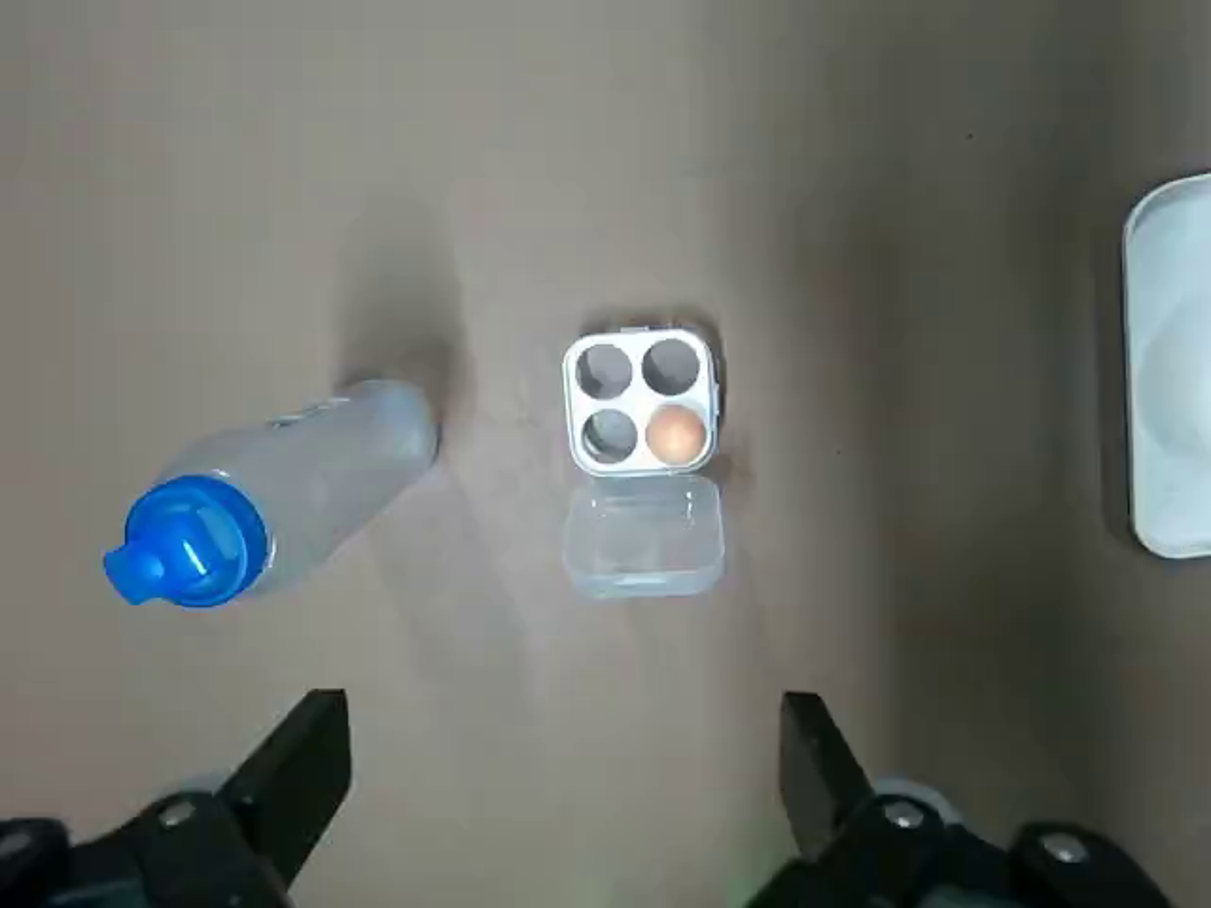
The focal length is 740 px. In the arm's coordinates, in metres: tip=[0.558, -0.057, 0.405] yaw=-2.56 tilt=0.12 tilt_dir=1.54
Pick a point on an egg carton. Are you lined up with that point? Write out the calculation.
Egg carton: at (625, 373)
Spot straight below the gripper: (643, 416)
Gap right in the image ≈ -0.013 m
Gap up in the image ≈ 0.029 m
Image right, in the arm's axes = (cos(yaw), sin(yaw)) = (cos(-2.56), sin(-2.56)) = (-0.836, -0.549)
Image up, in the arm's axes = (-sin(yaw), cos(yaw)) = (0.549, -0.836)
Move = gap right · image right + gap up · image up = -0.013 · (-0.836, -0.549) + 0.029 · (0.549, -0.836) = (0.027, -0.017) m
Goal = tip + move = (0.558, -0.057) + (0.027, -0.017) = (0.585, -0.074) m
Length of the move = √(0.027² + (-0.017)²) = 0.032 m
Lined up (within 0.02 m)? 0.032 ≥ 0.02, so no
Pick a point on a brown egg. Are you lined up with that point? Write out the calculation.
Brown egg: at (674, 430)
Spot straight below the gripper: (643, 416)
Gap right in the image ≈ 0.023 m
Gap up in the image ≈ -0.008 m
Image right, in the arm's axes = (cos(yaw), sin(yaw)) = (cos(-2.56), sin(-2.56)) = (-0.836, -0.549)
Image up, in the arm's axes = (-sin(yaw), cos(yaw)) = (0.549, -0.836)
Move = gap right · image right + gap up · image up = 0.023 · (-0.836, -0.549) + (-0.008) · (0.549, -0.836) = (-0.024, -0.006) m
Goal = tip + move = (0.558, -0.057) + (-0.024, -0.006) = (0.534, -0.063) m
Length of the move = √((-0.024)² + (-0.006)²) = 0.025 m
Lined up (within 0.02 m)? 0.025 ≥ 0.02, so no
